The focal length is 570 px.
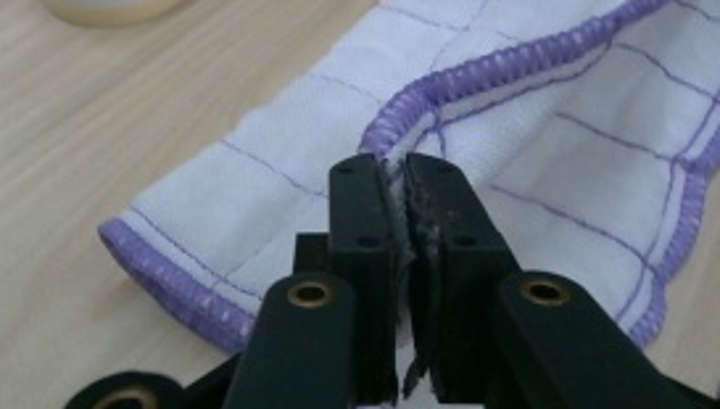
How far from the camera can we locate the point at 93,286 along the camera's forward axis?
0.530 feet

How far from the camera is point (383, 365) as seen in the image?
0.079 meters

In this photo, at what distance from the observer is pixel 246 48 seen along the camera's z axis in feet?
0.716

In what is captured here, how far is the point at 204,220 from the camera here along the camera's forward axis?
0.534ft

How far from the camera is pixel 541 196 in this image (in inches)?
7.06

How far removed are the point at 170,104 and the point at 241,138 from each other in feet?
0.115

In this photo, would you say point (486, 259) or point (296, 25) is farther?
point (296, 25)

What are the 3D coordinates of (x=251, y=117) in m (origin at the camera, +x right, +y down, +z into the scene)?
(-0.037, -0.030, 0.194)

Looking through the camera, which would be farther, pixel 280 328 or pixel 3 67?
pixel 3 67

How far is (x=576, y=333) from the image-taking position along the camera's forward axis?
0.063 metres

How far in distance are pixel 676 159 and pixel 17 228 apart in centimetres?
21.2

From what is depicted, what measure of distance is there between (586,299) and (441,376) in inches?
0.88

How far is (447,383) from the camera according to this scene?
7.9 centimetres

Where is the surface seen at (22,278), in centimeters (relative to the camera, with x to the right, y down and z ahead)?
(-9.6, 2.1, 16.1)

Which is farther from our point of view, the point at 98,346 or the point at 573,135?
the point at 573,135

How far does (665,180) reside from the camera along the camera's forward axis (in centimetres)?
18.9

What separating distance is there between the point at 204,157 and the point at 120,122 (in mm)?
40
